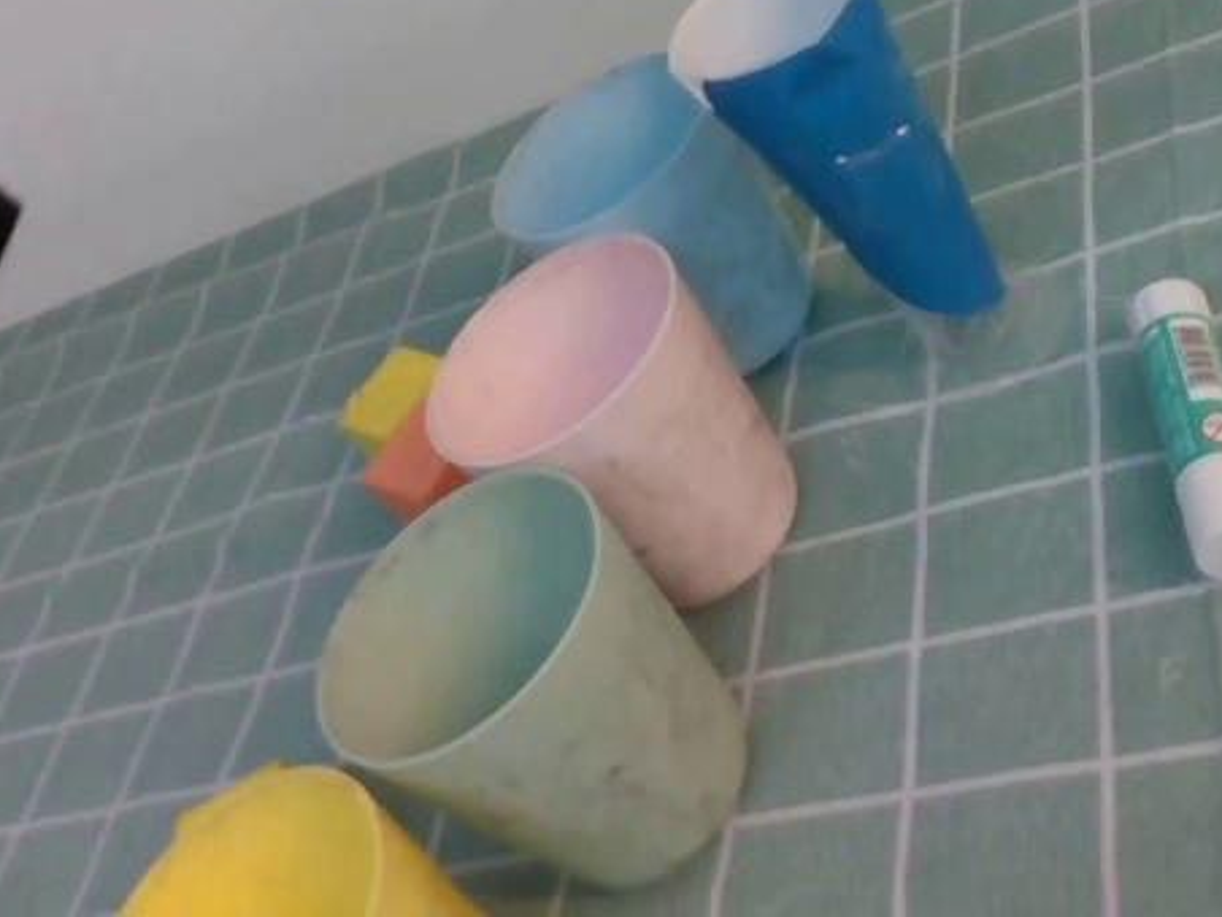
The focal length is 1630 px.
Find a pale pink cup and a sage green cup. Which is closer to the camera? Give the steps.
Pale pink cup: pixel (588, 369), depth ≈ 45.8 cm
Sage green cup: pixel (458, 634), depth ≈ 40.6 cm
Comparison: 40.6 < 45.8
Closer: sage green cup
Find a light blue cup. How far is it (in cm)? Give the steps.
Position in the image: (625, 158)
Edge pixels: (548, 110), (783, 346)
Size in pixels = √((783 − 548)² + (346 − 110)²) = 333 px
True size ≈ 10.5 cm
Distance from the camera = focal length × true size / size in pixels = 1630 × 10.5 / 333 = 51.4 cm
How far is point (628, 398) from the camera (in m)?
0.400
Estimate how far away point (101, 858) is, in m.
0.519
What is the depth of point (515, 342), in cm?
45.5
